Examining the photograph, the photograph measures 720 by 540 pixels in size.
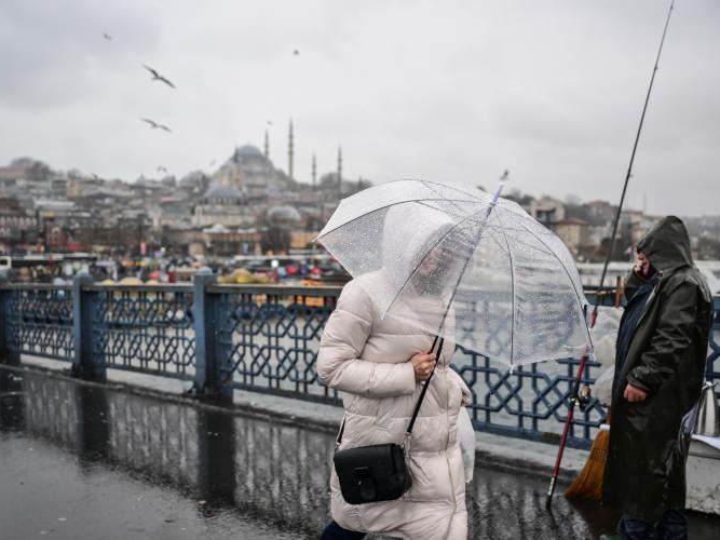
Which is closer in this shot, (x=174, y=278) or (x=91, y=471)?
(x=91, y=471)

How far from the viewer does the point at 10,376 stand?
9352mm

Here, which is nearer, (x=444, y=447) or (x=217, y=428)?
(x=444, y=447)

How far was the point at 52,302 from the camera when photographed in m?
9.98

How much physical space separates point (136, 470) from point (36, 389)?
3.92 meters

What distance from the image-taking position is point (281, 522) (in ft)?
13.7

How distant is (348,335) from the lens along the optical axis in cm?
284

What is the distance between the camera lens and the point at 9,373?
31.6 feet

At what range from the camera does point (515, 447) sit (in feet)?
20.2

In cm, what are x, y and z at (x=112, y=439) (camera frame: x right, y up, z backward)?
(-207, -142, -606)

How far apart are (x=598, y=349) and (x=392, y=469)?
6.55 feet

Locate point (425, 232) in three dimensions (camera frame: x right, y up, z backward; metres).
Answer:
(0.25, 0.14, -2.75)

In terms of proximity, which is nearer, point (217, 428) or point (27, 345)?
point (217, 428)

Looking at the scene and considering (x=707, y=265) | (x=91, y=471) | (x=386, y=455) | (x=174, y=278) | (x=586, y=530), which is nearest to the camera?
(x=386, y=455)

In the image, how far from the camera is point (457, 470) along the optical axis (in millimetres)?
2903

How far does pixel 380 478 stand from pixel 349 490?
14 centimetres

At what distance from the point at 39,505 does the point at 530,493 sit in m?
3.05

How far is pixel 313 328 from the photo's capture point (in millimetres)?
6816

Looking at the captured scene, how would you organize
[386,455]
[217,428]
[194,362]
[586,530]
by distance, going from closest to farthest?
[386,455], [586,530], [217,428], [194,362]

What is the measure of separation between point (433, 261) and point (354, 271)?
0.32 meters

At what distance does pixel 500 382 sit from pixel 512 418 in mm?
5029

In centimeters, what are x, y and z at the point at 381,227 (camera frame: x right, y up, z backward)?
(9, 17, -293)

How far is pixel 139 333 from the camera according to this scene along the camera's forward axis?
8.49 metres
